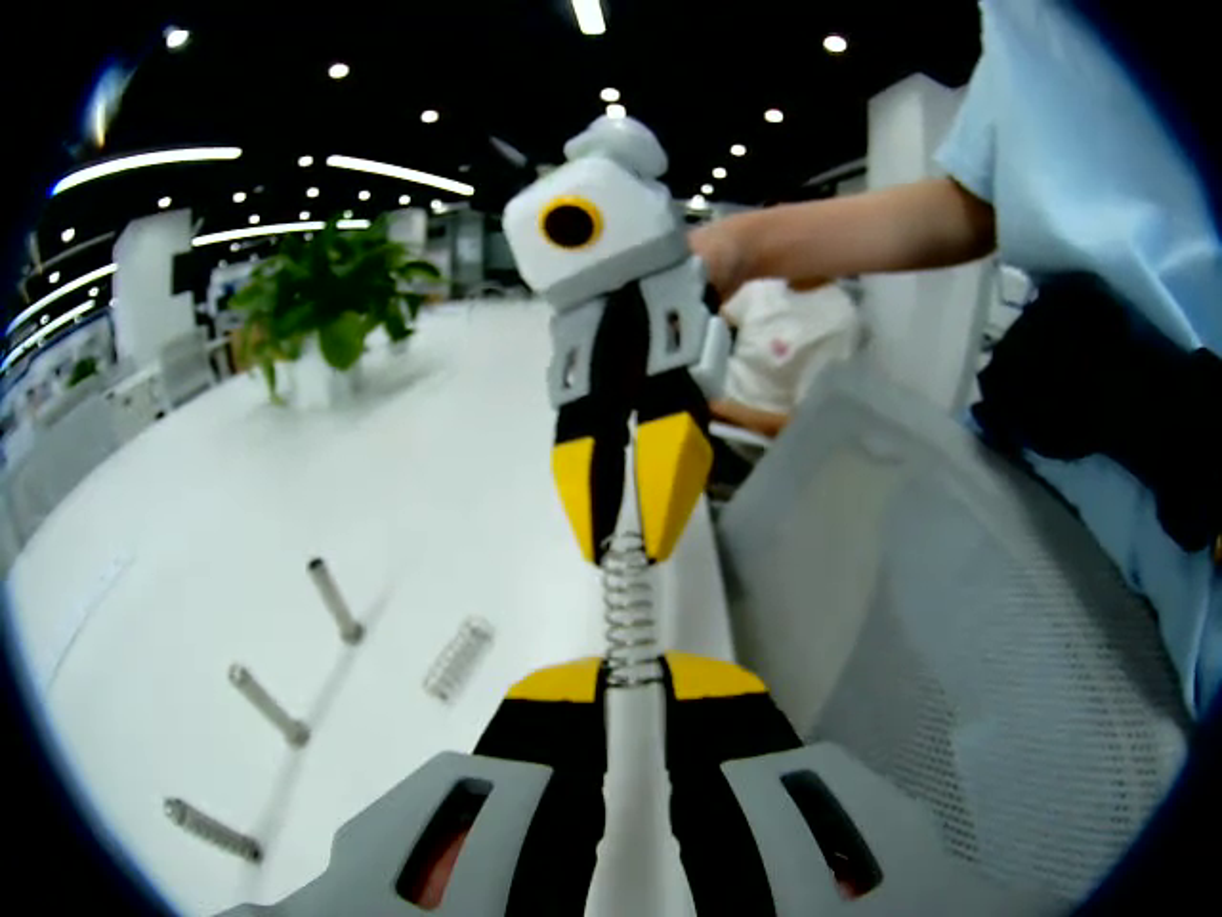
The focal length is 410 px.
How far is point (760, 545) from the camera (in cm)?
26.2
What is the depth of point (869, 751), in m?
0.124
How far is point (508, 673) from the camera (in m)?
0.188
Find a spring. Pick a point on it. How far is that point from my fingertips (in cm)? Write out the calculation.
Where the fingertips would meet: pixel (634, 658), depth ~ 11.6 cm
Spring: pixel (634, 663), depth ~ 10.9 cm
Ahead = object depth - fingertip depth = 10.9 - 11.6 = -0.7 cm
Right of the fingertips ~ 0.0 cm
Down from the fingertips ~ -0.1 cm
Distance = sqrt(ahead**2 + right**2 + down**2) = sqrt((-0.7)**2 + 0.0**2 + (-0.1)**2) = 0.7 cm
